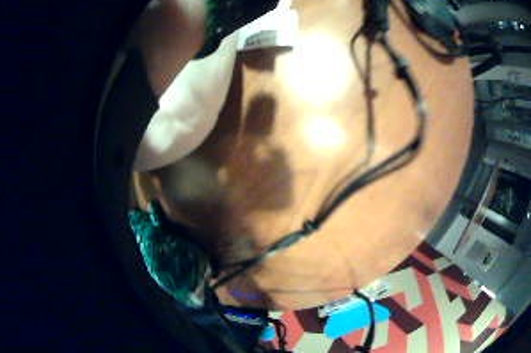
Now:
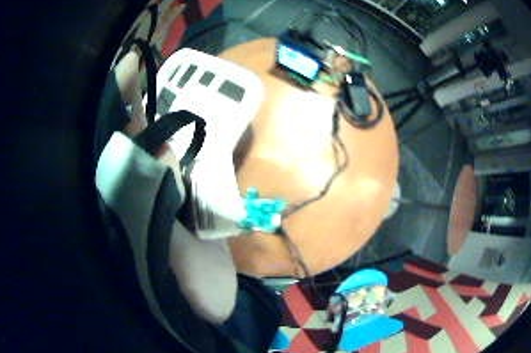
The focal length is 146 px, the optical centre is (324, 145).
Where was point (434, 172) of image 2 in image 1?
hidden
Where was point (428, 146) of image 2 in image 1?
hidden
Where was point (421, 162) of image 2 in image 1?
hidden
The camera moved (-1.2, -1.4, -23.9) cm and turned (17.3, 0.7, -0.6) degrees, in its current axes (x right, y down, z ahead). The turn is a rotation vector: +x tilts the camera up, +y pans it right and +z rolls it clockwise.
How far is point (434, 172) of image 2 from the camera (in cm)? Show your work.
Match in image 1: hidden, so can't triangulate
Depth by eye ≈ 205.4 cm
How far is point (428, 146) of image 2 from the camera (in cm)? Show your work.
Match in image 1: hidden, so can't triangulate
Depth by eye ≈ 212.0 cm
